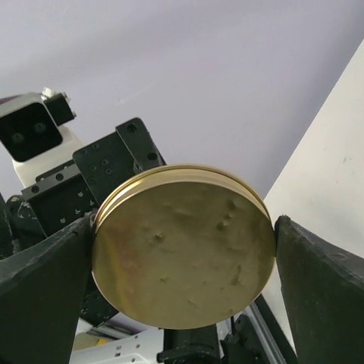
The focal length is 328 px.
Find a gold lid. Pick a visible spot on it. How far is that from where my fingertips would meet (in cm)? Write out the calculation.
Where the fingertips would meet: at (185, 224), depth ≈ 14.9 cm
Gold lid: at (180, 254), depth ≈ 13.4 cm
Forward = object depth - fingertip depth = 13.4 - 14.9 = -1.5 cm
Right of the fingertips ≈ -0.2 cm
Down from the fingertips ≈ 1.1 cm
Total distance = √(forward² + right² + down²) = √((-1.5)² + (-0.2)² + 1.1²) = 1.9 cm
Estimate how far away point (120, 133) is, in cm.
24.8
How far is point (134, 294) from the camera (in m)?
0.139
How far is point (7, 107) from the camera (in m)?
0.239
